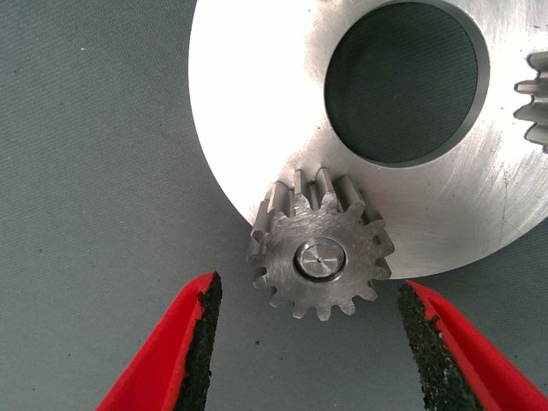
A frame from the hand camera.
**Question:** Point to a gear, then give the depth in centimetres.
**Answer:** (342,231), 9.4 cm

**Question:** What depth does the camera see the carrier pin at? Report lengths in centimetres. Number only.
**Answer:** 9.7

**Question:** What depth would a depth sensor at the camera report for the spot at (485,294)? Report lengths in centimetres. Number only.
**Answer:** 13.4

